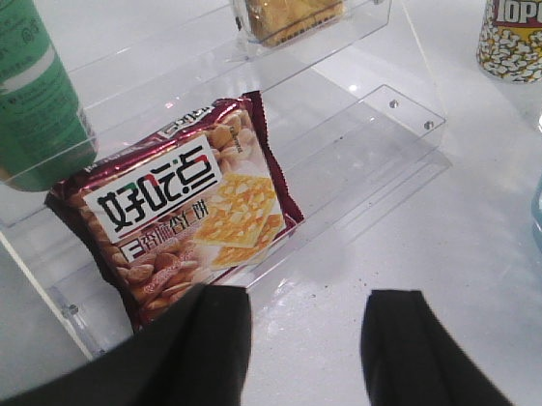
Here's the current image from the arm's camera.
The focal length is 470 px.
Input: Someone wants to drag the maroon snack packet to the green bottle. Do they drag it right or left in the picture?
(A) right
(B) left
Output: B
Input: Versus the popcorn cup, is the green bottle closer or farther in camera depth?
(A) closer
(B) farther
Output: A
Input: Can you confirm whether the maroon snack packet is wider than 20 centimetres?
(A) No
(B) Yes
Output: A
